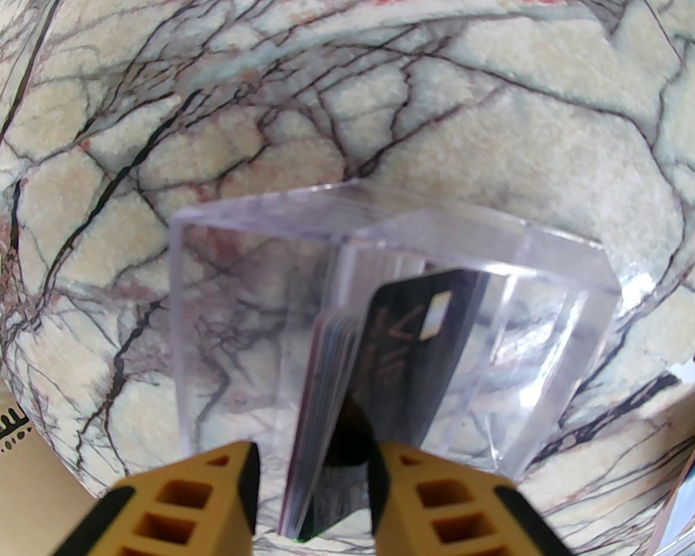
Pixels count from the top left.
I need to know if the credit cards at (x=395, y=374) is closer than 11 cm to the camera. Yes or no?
Yes.

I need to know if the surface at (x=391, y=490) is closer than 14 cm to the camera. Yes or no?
Yes.

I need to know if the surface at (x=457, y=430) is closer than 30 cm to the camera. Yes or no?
Yes.

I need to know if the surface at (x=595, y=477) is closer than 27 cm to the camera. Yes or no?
Yes.

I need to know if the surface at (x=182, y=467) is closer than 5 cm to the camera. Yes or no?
No.

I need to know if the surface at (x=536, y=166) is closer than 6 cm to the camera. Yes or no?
No.

